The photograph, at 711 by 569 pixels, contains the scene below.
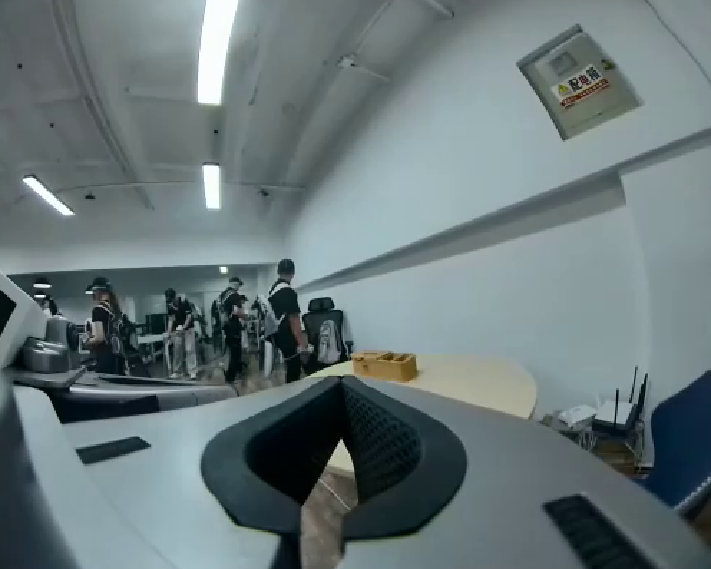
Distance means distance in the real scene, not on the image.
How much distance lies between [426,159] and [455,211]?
451 millimetres

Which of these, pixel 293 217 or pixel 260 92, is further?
pixel 293 217

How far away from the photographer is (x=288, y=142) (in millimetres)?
2373

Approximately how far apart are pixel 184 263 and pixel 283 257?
5.899 feet

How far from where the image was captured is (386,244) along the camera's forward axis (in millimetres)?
1785

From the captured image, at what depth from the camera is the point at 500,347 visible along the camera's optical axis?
1203 mm

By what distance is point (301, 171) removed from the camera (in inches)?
107.91

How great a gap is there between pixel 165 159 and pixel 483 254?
3.80m

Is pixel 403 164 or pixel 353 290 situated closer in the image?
pixel 403 164

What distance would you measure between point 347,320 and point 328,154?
2.09 meters

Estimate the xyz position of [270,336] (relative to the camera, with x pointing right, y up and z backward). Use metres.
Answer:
(-0.784, -0.485, -1.902)

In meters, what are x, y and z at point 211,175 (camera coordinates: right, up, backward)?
(-1.689, 1.255, -2.052)

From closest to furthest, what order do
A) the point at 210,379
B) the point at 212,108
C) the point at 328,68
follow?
the point at 328,68
the point at 212,108
the point at 210,379

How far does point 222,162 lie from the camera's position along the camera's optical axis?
2354mm

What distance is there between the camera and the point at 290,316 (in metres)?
1.96

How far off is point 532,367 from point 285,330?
1899 millimetres

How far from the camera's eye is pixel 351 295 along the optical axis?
252.5 cm

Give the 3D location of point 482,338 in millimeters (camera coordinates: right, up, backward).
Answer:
(834, -368, -1304)

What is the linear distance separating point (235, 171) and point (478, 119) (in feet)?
9.92

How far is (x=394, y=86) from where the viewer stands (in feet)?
4.65

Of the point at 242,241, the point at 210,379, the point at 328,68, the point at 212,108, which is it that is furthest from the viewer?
the point at 242,241

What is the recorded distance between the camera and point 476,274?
4.291ft

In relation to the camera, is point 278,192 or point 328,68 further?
point 278,192
